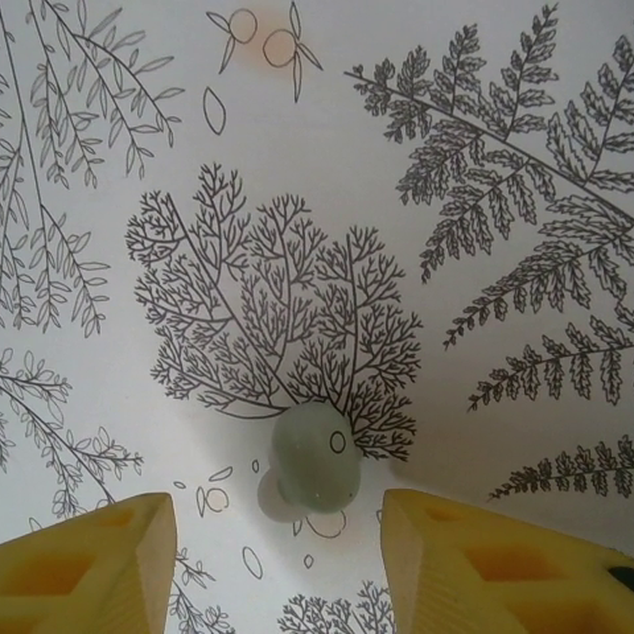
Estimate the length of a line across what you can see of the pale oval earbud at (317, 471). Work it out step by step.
Real size: about 2.1 cm
Edge pixels: (317, 402), (317, 511)
Size in pixels = 511 - 402 = 109 px
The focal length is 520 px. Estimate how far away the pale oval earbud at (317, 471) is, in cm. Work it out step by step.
Distance = focal length * real size / size in pixels = 520 * 2.1 / 109 = 10.0 cm
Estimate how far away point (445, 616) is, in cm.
6.2
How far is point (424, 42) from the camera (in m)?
0.089
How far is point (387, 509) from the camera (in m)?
0.088
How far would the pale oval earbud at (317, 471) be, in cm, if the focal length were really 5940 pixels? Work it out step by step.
Distance = focal length * real size / size in pixels = 5940 * 2.1 / 109 = 114.4 cm
